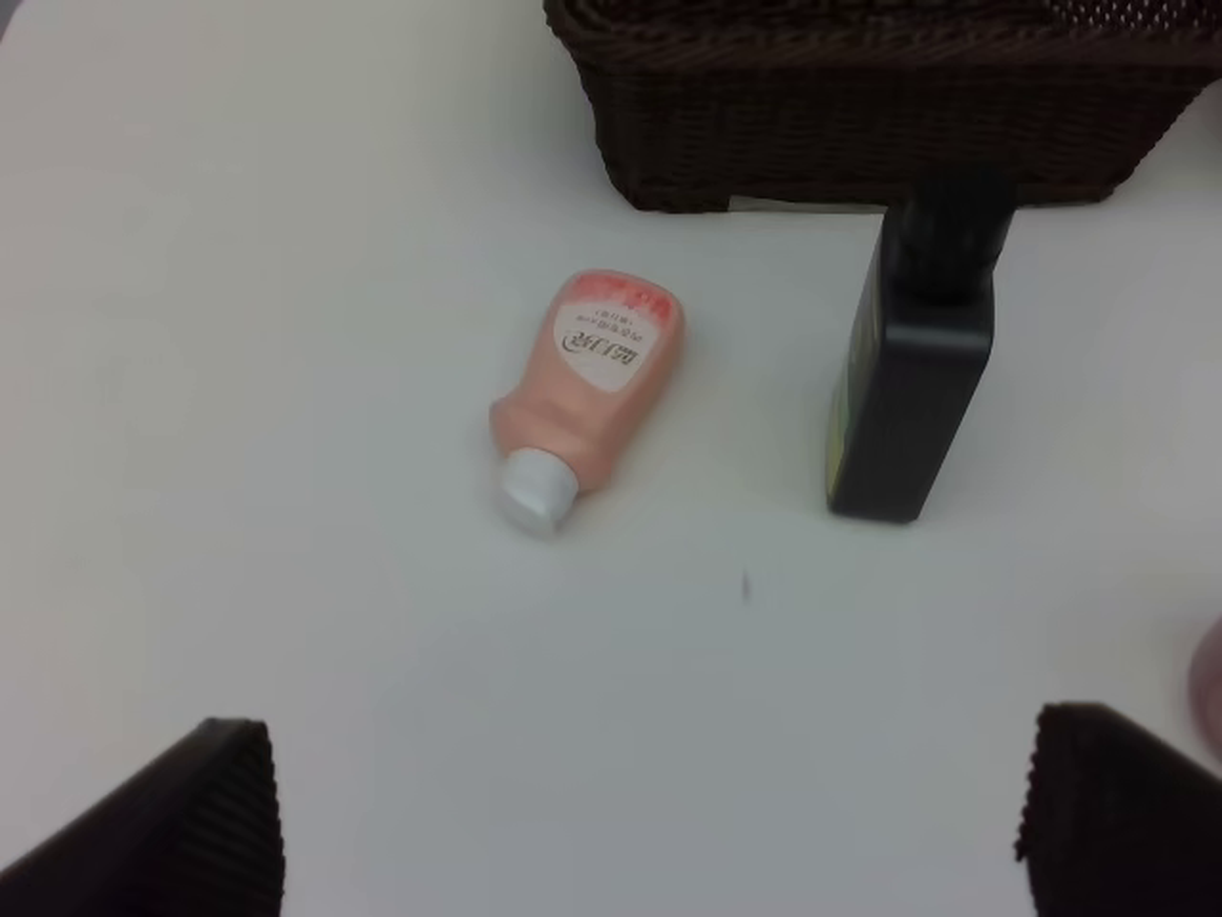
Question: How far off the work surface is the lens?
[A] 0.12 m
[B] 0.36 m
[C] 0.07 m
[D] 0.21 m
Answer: B

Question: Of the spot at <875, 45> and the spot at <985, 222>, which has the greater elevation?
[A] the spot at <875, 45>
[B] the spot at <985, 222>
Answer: B

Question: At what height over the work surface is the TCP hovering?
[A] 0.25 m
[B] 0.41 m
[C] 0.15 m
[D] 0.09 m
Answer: A

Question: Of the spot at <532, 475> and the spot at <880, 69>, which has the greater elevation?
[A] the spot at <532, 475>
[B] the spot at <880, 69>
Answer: B

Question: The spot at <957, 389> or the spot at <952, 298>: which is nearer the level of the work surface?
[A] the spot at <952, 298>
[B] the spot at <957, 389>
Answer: B

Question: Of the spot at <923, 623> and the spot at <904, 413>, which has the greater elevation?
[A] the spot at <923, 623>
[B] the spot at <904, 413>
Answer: B

